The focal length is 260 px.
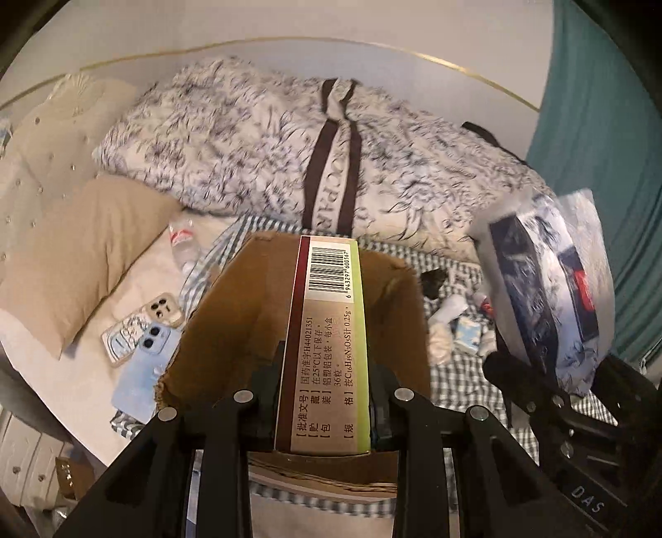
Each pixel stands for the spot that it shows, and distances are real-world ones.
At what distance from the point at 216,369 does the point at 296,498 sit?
0.186 metres

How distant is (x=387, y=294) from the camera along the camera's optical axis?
0.354m

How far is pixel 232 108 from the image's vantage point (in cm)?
56.3

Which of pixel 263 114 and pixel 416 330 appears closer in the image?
pixel 416 330

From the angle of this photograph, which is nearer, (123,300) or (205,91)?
(123,300)

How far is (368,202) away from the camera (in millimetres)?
547

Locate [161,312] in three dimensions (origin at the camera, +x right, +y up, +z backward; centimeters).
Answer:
(-28.4, -5.2, -38.6)

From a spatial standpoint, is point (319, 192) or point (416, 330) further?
point (319, 192)

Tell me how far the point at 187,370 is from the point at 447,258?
0.595m

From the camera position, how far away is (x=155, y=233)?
1.649 feet

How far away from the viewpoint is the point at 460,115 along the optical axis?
929 millimetres

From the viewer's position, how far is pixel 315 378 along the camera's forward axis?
7.9 centimetres

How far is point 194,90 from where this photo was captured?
0.583 metres

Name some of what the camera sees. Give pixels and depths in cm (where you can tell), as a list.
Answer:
- long medicine box (327,344): 8.8 cm
- open cardboard box (232,331): 30.8 cm
- rumpled duvet (248,145): 53.3 cm
- plastic bottle (184,244): 46.7 cm
- tissue pack (542,286)
- tan pillow (83,248)

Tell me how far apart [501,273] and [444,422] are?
71mm

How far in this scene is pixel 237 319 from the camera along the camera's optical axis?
321 millimetres

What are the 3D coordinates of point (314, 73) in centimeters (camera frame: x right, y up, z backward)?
(-3.7, 106.3, -97.0)

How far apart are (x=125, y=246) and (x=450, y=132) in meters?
0.984
